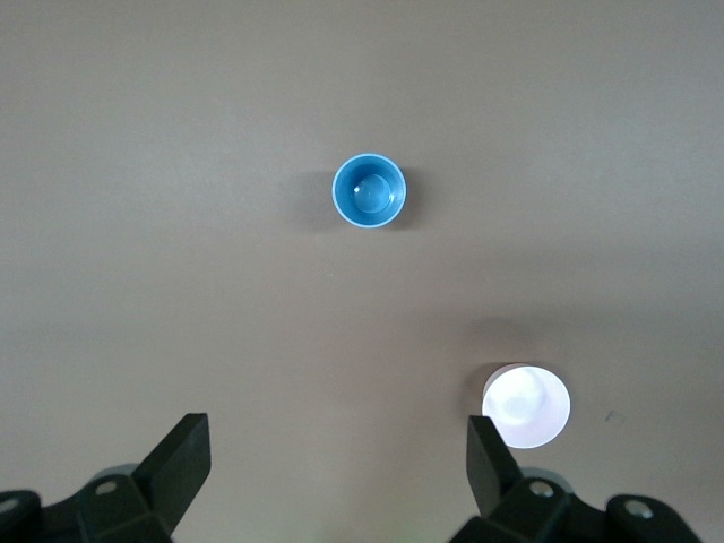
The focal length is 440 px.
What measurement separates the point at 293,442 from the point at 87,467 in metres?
0.33

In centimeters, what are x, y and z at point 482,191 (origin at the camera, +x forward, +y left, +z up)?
(59.0, -15.7, 11.4)

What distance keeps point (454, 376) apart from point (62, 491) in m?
0.64

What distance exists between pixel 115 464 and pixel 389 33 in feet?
2.43

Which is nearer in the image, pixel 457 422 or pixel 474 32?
pixel 474 32

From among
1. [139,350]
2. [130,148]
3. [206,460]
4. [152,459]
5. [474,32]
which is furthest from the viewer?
[139,350]

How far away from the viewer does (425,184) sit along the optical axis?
591mm

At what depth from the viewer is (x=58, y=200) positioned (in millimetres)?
607

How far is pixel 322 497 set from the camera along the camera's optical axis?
67.0cm

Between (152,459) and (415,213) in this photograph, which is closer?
(152,459)

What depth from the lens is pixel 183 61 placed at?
57.3cm

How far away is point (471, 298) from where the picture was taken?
2.015ft

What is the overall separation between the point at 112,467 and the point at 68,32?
62.5 cm

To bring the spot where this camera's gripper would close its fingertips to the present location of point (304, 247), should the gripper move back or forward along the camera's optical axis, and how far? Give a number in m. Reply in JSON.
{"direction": "forward", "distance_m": 0.445}

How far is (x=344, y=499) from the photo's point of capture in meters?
0.67

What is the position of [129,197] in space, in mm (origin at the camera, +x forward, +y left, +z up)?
(604, 327, 110)

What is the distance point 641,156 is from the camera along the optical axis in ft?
1.89

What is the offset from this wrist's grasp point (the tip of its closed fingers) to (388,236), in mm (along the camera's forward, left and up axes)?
(440, -42, 116)

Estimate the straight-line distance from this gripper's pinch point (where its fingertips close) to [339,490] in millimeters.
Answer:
569

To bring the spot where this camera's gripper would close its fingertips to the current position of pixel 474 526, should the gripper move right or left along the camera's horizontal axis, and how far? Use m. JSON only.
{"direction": "right", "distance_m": 0.032}

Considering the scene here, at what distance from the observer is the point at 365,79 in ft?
1.87

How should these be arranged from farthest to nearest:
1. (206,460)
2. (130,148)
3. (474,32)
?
1. (130,148)
2. (474,32)
3. (206,460)

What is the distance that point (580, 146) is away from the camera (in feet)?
1.89

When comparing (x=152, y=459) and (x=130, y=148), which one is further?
(x=130, y=148)

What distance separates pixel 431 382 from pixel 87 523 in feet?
1.88

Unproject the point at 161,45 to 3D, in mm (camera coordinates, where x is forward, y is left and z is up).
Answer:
(570, 268, 303)

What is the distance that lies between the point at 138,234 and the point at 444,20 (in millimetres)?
501
